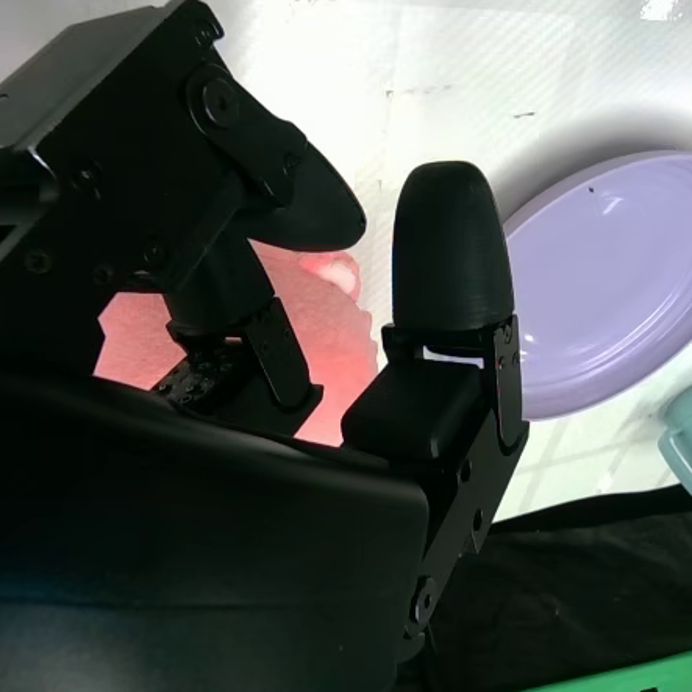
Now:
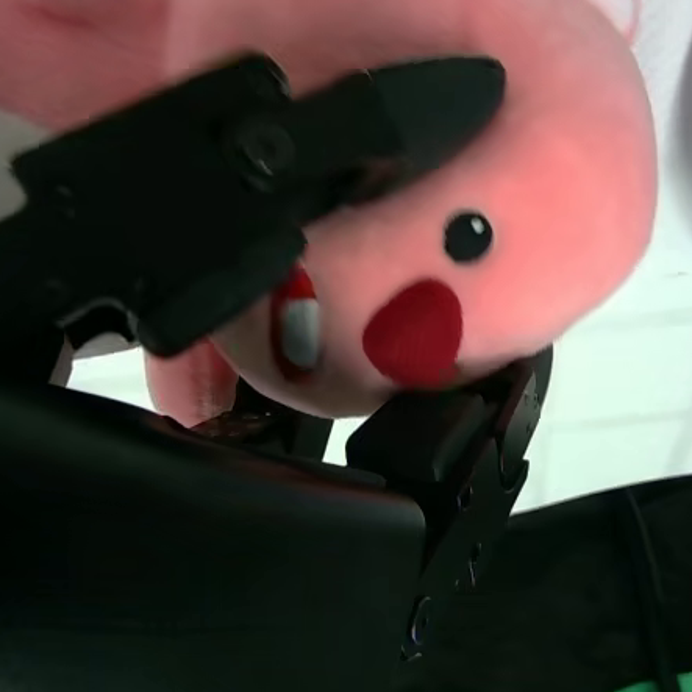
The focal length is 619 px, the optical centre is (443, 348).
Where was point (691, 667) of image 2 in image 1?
out of view
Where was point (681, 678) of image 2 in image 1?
out of view
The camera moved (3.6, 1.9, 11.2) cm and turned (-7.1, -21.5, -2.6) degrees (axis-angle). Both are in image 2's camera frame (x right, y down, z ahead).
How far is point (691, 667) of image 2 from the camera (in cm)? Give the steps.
In image 1: out of view, so can't triangulate
Depth: about 63.4 cm
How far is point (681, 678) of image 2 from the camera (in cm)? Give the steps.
In image 1: out of view, so can't triangulate
Depth: about 63.1 cm
